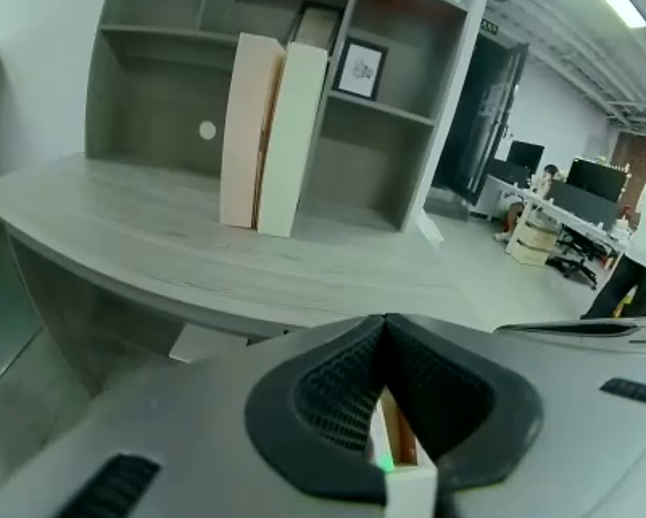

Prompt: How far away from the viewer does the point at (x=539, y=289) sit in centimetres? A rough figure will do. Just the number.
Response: 188

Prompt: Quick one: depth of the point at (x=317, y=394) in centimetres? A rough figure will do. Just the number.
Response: 8

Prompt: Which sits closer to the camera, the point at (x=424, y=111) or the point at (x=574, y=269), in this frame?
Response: point at (x=424, y=111)

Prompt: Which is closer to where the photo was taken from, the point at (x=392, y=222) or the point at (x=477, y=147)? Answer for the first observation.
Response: point at (x=392, y=222)

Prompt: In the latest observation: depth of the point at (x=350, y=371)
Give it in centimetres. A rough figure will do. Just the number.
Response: 9

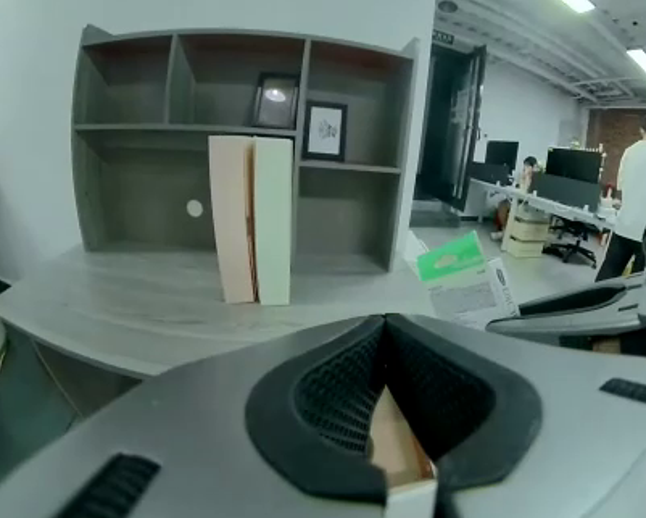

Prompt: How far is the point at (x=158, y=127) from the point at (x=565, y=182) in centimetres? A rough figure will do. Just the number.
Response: 286

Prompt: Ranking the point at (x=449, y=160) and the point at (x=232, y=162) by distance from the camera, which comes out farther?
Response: point at (x=449, y=160)

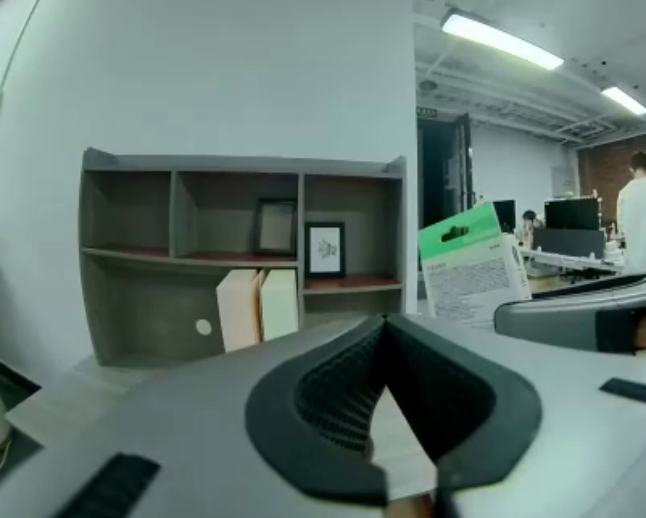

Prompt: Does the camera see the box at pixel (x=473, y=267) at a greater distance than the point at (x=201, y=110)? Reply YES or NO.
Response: NO

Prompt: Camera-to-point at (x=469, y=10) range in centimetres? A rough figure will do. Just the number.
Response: 106

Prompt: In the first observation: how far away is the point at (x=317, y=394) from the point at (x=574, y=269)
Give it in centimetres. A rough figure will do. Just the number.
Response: 394

